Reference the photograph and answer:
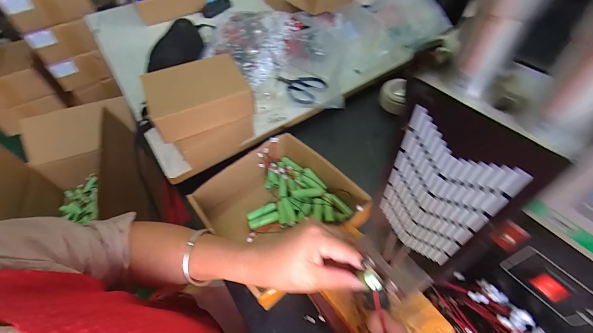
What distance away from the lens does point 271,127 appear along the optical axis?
55.0cm

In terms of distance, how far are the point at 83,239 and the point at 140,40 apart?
0.793 meters

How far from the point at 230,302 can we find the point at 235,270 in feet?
0.917

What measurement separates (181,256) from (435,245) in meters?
0.260

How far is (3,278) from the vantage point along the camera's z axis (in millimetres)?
185

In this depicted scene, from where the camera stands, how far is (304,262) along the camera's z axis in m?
0.261

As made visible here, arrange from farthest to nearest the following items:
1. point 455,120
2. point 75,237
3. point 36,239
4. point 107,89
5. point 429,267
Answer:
1. point 107,89
2. point 75,237
3. point 36,239
4. point 429,267
5. point 455,120

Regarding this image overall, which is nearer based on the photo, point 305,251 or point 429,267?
point 429,267

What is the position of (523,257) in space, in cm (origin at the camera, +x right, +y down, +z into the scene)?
(21.7, 8.7, 26.1)

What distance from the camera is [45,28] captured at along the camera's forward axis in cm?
128.2

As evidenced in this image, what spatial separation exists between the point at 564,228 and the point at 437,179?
16.3 centimetres

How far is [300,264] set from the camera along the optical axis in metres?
0.261

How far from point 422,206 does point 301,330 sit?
30.3cm

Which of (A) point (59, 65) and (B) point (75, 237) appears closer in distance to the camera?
(B) point (75, 237)

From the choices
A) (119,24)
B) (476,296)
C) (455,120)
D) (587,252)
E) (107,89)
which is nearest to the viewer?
(455,120)

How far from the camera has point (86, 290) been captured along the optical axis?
0.804 feet

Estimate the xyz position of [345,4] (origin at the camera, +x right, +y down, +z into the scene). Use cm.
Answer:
(14.1, -46.6, 78.5)

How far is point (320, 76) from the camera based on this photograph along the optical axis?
0.630 meters

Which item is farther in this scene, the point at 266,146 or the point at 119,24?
the point at 119,24

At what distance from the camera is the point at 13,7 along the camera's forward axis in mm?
1212

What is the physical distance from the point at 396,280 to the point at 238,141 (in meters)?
0.383

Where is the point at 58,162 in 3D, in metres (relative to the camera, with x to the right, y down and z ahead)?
(-0.697, -0.011, 0.800)

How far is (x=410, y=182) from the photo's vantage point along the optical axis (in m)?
0.158
